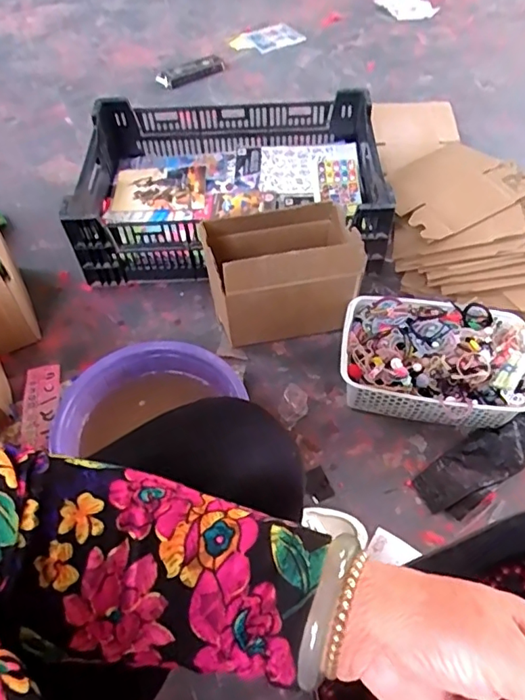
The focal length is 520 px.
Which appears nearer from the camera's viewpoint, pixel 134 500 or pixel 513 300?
pixel 134 500

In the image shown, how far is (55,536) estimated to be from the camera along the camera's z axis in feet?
0.885

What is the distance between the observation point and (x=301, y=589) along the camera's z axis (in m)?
0.247

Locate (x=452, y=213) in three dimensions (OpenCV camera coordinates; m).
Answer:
(0.369, -0.265, 1.015)

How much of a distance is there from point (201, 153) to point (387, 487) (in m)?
0.853

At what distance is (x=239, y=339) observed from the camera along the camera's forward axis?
0.954 metres

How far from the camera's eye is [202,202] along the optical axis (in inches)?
43.99

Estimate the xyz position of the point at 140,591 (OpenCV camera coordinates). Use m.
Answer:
(-0.061, 0.120, 0.260)

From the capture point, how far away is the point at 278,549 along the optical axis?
0.262 meters

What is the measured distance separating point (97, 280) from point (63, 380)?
0.219 metres

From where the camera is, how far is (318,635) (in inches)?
9.73

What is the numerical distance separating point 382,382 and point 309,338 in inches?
8.06

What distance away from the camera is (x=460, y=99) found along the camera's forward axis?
4.677ft

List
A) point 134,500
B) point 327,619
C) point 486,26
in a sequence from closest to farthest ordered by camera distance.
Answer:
1. point 327,619
2. point 134,500
3. point 486,26

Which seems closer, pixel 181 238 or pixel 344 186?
pixel 181 238

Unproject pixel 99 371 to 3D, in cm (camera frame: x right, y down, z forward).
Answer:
(-26.5, 3.5, 85.1)

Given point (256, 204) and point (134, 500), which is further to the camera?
point (256, 204)

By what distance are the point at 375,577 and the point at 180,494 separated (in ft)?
0.374

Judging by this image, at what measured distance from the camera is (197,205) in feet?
3.647

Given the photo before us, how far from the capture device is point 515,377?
0.773 metres

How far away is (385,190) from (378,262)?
0.482 ft

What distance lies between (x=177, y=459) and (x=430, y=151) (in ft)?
3.558

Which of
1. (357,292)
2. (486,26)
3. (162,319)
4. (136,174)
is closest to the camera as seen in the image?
(357,292)
